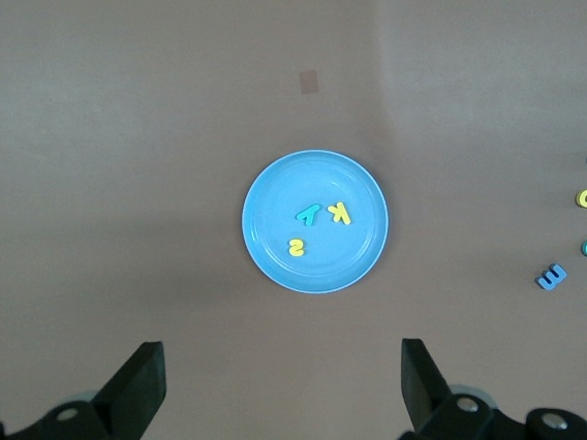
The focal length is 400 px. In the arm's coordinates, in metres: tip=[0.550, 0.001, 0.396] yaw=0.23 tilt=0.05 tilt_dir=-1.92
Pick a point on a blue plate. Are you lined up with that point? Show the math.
Blue plate: pixel (314, 210)
Spot straight below the gripper: (311, 204)
Gap right in the picture: about 0.005 m
Gap up in the picture: about -0.008 m
Picture right, in the arm's axes = (cos(yaw), sin(yaw)) = (cos(0.23), sin(0.23)) = (0.974, 0.228)
Picture up, in the arm's axes = (-sin(yaw), cos(yaw)) = (-0.228, 0.974)
Move = gap right * picture right + gap up * picture up = 0.005 * (0.974, 0.228) + (-0.008) * (-0.228, 0.974) = (0.007, -0.007) m
New position = tip + move = (0.550, 0.001) + (0.007, -0.007) = (0.557, -0.006) m
Length of the move = sqrt(0.007^2 + (-0.007)^2) = 0.010 m
Lined up (within 0.02 m)? 0.010 < 0.02, so yes
